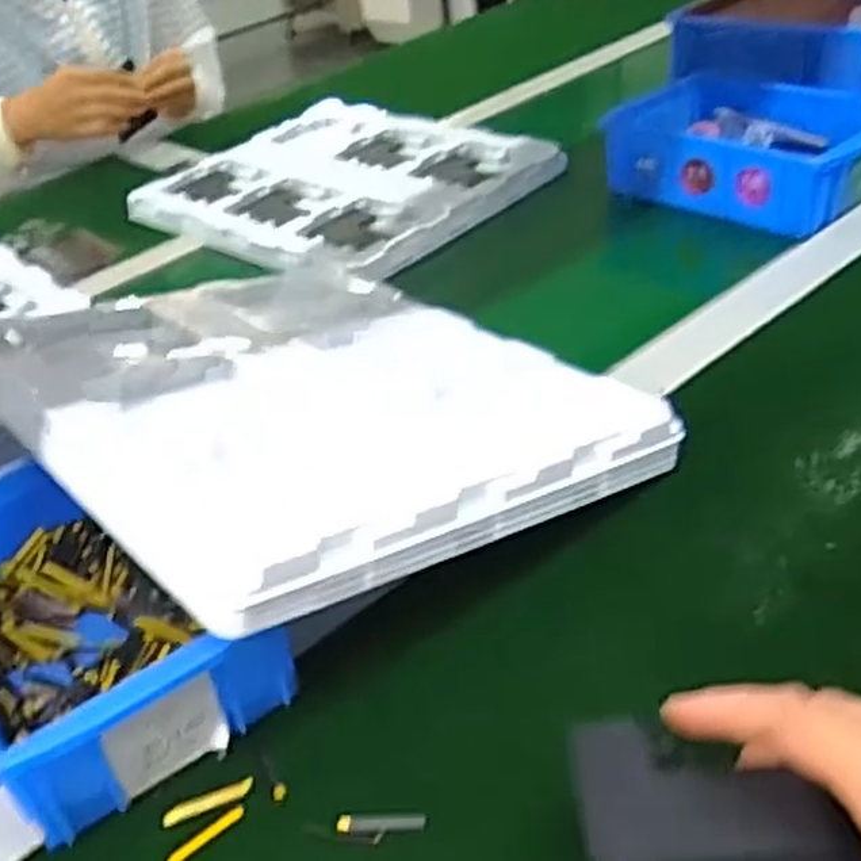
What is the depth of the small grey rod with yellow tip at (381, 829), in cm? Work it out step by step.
Opposite edges: (335, 829), (424, 829)
Real size ≈ 3.5 cm
Apparent size = 424 - 335 = 89 px
Focal length ≈ 970 px
Depth = focal length · real size / apparent size = 970 · 3.5 / 89 = 38.1 cm
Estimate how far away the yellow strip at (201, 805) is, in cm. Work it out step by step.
Opposite edges: (160, 821), (253, 785)
Real size ≈ 4.1 cm
Apparent size = √((253 - 160)² + (821 - 785)²) = 100 px
Depth = focal length · real size / apparent size = 970 · 4.1 / 100 = 39.8 cm
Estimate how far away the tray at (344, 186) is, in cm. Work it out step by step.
Opposite edges: (127, 208), (565, 156)
Real size ≈ 42.9 cm
Apparent size = √((565 - 127)² + (208 - 156)²) = 441 px
Depth = focal length · real size / apparent size = 970 · 42.9 / 441 = 94.4 cm
